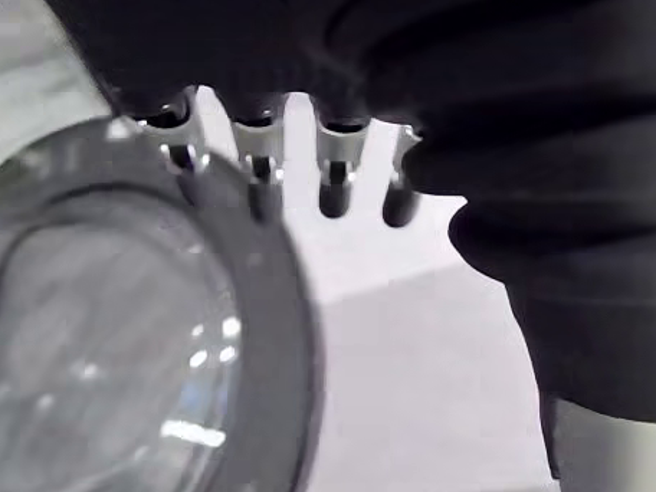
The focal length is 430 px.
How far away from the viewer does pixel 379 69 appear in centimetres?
7.0

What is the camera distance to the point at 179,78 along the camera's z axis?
100 millimetres

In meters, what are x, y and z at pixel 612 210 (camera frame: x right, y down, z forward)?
(0.033, -0.004, 0.054)

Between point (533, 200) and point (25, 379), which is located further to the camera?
point (25, 379)

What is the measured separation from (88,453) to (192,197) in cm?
21.7

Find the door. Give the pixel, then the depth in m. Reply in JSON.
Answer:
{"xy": [81, 404], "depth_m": 0.296}

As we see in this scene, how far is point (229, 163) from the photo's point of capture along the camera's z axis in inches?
13.25

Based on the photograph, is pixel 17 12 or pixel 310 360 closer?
pixel 310 360

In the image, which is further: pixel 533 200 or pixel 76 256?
pixel 76 256

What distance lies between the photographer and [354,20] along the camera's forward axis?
6.6 cm

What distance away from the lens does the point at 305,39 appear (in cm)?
7.9

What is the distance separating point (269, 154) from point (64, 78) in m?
1.250

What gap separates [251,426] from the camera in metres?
0.253

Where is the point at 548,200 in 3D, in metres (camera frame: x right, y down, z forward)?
(0.028, -0.006, 0.058)

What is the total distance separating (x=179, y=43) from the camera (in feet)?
0.290

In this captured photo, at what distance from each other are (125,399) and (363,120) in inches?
10.26

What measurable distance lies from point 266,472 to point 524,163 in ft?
0.785

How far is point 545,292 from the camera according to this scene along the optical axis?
0.065m
